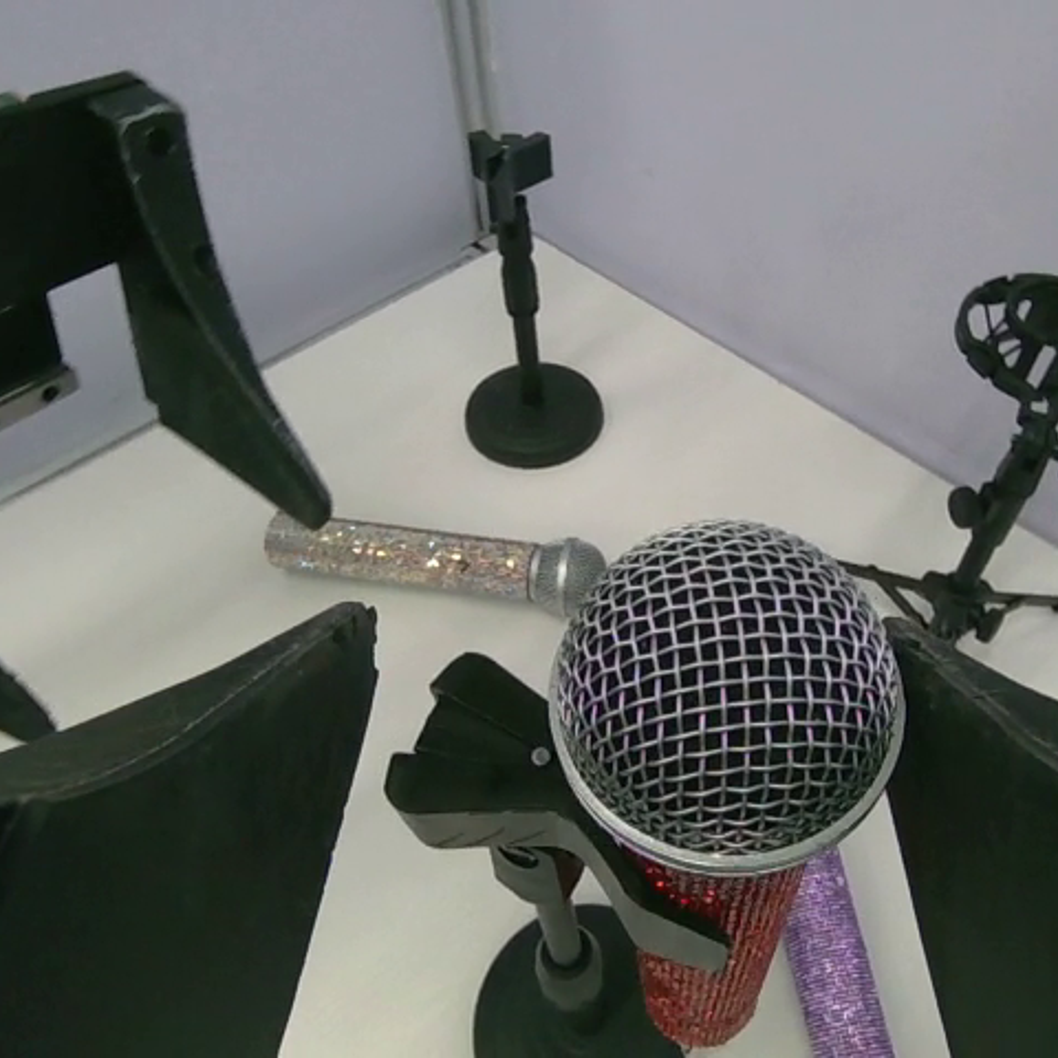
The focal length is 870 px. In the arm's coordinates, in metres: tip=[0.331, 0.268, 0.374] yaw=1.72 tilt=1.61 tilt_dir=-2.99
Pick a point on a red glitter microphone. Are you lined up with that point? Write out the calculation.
Red glitter microphone: at (728, 686)
Spot straight below the gripper: (615, 632)
Offset right in the picture ≈ 0.017 m
Offset up in the picture ≈ -0.022 m
Picture right, in the arm's axes = (cos(yaw), sin(yaw)) = (cos(1.72), sin(1.72)) = (-0.149, 0.989)
Picture up, in the arm's axes = (-sin(yaw), cos(yaw)) = (-0.989, -0.149)
Move = offset right × picture right + offset up × picture up = 0.017 × (-0.149, 0.989) + (-0.022) × (-0.989, -0.149) = (0.019, 0.020) m
New position = tip + move = (0.331, 0.268) + (0.019, 0.020) = (0.350, 0.288) m
Distance to move = √(0.019² + 0.020²) = 0.028 m
Lined up (within 0.02 m)? 0.028 ≥ 0.02, so no
